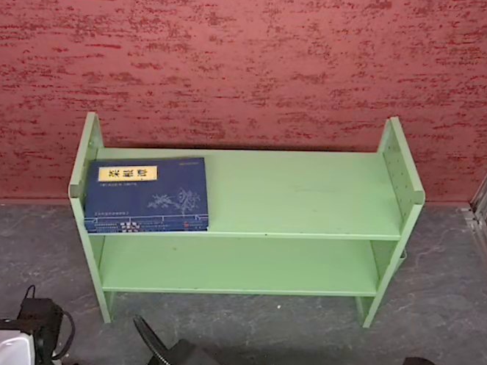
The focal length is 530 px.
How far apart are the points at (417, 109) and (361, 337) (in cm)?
46.9
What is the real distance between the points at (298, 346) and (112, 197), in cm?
45.0
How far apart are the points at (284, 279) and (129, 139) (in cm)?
45.8
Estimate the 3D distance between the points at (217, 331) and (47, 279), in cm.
36.9
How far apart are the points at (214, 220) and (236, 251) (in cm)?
17.5
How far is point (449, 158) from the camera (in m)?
1.172
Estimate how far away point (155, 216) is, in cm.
79.4
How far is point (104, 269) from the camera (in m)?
0.961
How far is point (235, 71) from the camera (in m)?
0.997
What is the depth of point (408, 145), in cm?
82.1
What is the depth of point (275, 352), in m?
1.001
